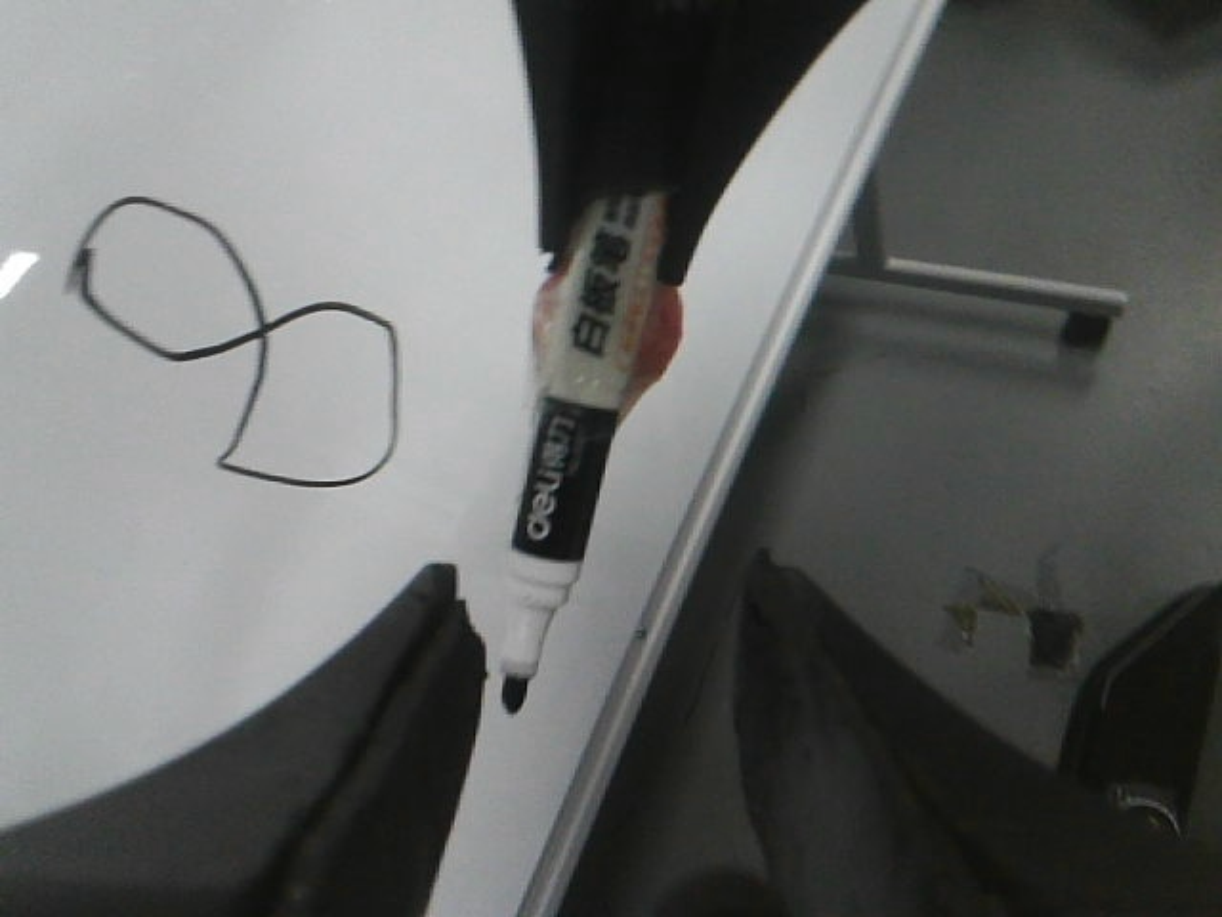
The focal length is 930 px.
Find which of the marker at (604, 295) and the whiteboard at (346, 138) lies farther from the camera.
the whiteboard
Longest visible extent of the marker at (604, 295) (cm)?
approx. 9 cm
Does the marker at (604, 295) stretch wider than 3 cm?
no
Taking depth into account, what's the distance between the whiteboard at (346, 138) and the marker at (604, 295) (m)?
approx. 0.24 m
